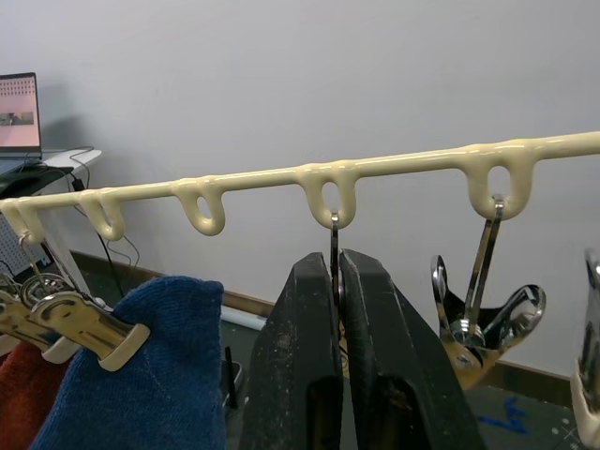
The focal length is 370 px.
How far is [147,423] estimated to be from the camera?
148 mm

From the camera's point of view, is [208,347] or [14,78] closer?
[208,347]

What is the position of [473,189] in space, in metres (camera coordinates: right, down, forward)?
(0.047, -0.009, 0.100)

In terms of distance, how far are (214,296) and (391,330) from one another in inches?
4.45

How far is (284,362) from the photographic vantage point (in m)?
0.062

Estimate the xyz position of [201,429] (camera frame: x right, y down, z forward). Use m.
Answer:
(-0.043, 0.090, 0.157)

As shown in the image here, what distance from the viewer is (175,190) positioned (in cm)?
11.5

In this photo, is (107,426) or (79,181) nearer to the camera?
(107,426)

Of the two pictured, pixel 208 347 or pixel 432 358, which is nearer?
pixel 432 358

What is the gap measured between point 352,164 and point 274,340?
5.3 centimetres

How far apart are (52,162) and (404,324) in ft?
3.712

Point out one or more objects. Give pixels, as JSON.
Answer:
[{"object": "free clip", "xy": [479, 319]}]

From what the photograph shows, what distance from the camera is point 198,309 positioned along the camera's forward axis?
158 millimetres

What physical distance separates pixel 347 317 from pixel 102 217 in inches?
3.67

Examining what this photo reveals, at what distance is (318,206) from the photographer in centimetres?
10.6

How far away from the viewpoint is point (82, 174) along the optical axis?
977 millimetres

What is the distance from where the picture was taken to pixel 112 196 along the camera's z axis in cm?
12.2

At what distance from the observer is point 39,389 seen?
0.152 m
